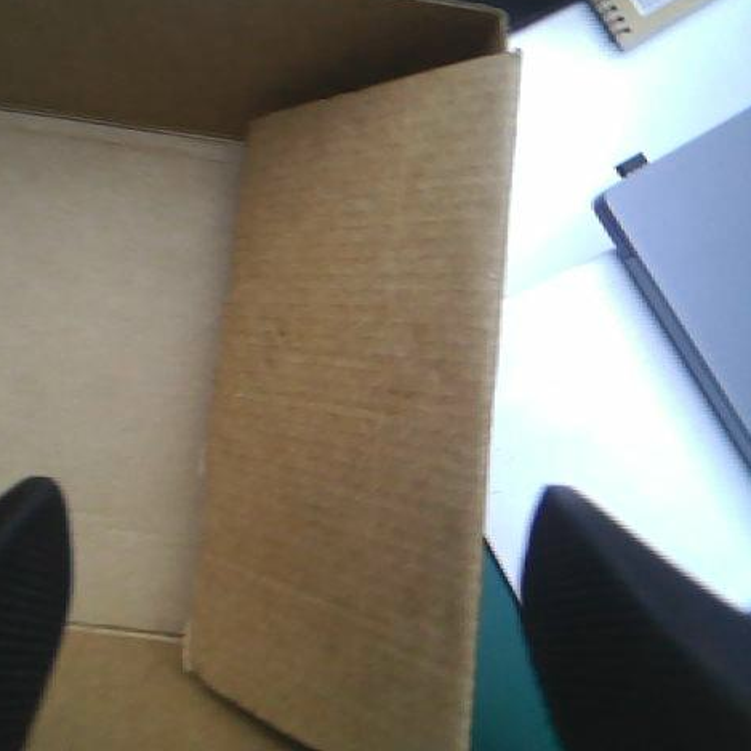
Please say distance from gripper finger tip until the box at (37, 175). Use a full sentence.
Distance from the claw tips to the box is estimated at 221 mm.

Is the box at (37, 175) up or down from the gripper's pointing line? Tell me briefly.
Move the gripper up.

